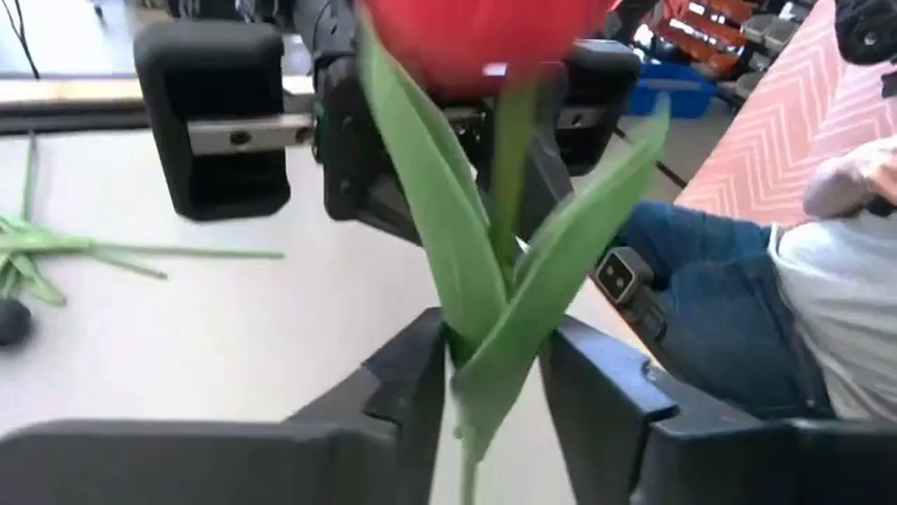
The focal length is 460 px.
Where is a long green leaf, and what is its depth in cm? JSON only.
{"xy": [575, 236], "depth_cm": 8.9}
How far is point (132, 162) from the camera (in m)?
0.545
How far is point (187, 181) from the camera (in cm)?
14.6
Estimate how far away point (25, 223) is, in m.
0.437
